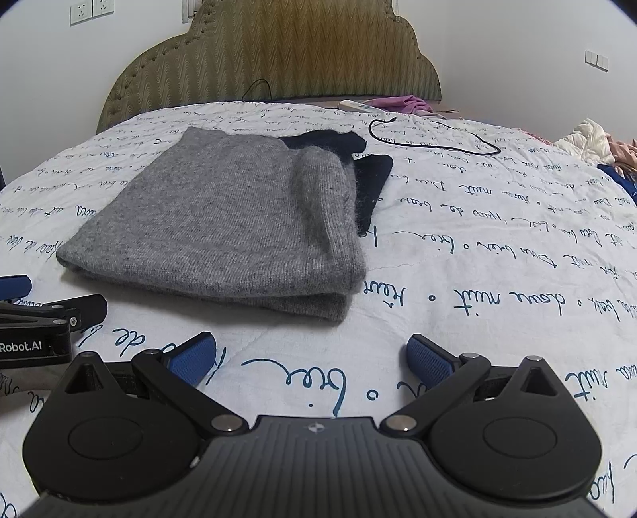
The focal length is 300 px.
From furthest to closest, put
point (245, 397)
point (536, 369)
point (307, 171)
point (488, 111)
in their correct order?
point (488, 111) → point (307, 171) → point (245, 397) → point (536, 369)

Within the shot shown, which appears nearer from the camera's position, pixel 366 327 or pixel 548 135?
pixel 366 327

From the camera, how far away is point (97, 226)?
0.169 meters

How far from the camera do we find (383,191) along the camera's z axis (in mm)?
290

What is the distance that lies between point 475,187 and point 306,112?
0.473 m

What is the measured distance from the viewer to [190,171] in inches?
8.89

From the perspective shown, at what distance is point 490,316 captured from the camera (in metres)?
0.155

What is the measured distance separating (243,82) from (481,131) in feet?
3.031

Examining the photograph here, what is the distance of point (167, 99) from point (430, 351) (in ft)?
3.846

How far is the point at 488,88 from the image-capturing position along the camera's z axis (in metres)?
1.523

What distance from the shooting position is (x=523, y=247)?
0.219 metres

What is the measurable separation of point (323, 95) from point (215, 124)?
0.967m

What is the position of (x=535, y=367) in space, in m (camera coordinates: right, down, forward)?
(0.070, 0.032, 0.070)

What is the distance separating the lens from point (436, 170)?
0.353 metres

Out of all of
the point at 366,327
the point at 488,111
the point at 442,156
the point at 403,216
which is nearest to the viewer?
the point at 366,327

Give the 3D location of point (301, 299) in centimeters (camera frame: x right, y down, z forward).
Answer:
(-0.7, 1.6, 14.8)

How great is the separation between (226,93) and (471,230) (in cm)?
113.3

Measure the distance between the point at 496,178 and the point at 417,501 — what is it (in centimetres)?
43.7

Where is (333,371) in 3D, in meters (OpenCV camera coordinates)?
(0.009, 0.049, 0.131)

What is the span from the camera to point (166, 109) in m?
0.735

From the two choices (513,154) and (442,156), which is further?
(513,154)

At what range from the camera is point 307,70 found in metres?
1.165

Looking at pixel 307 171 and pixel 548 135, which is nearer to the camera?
pixel 307 171
